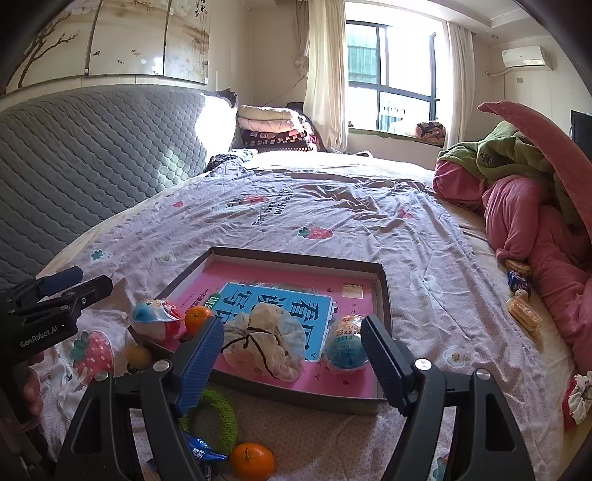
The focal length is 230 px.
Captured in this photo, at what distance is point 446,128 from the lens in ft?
6.708

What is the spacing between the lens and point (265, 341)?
0.644ft

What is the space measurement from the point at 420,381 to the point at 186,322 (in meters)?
0.256

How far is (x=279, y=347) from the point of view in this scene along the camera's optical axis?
0.204m

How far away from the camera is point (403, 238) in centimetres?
46.9

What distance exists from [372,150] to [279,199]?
236.4cm

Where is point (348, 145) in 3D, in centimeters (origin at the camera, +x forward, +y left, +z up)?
(246.9, -66.3, 138.2)

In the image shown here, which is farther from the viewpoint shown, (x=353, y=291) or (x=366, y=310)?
(x=353, y=291)

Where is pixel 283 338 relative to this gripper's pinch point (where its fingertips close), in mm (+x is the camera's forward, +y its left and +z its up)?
(85, 11, -42)

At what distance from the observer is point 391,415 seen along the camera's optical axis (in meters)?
0.164

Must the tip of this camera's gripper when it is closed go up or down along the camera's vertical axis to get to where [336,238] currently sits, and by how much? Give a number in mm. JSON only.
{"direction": "up", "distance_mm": 82}

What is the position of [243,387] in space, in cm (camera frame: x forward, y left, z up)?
(18.7, 4.7, -12.1)

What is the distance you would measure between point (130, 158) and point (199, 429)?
97.5cm

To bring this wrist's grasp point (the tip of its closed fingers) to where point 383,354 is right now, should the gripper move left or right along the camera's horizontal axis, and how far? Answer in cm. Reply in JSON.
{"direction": "right", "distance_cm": 3.6}

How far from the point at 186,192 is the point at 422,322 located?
811mm

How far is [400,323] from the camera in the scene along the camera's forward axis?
0.881 feet

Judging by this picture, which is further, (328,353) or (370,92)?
(370,92)

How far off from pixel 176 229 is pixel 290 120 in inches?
63.16

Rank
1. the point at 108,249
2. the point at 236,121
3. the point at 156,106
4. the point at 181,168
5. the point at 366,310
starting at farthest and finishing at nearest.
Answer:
the point at 236,121, the point at 181,168, the point at 156,106, the point at 108,249, the point at 366,310

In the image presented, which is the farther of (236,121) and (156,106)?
(236,121)

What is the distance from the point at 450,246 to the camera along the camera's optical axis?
16.31 inches

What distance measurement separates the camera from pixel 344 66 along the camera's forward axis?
1.809 meters

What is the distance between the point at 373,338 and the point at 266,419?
0.494ft

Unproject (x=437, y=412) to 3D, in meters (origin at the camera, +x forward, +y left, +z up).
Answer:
(0.046, -0.043, -0.046)

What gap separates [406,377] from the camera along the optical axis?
65mm

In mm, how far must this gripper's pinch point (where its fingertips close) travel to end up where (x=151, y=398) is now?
91

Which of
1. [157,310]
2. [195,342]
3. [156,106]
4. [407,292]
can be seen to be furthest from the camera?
[156,106]
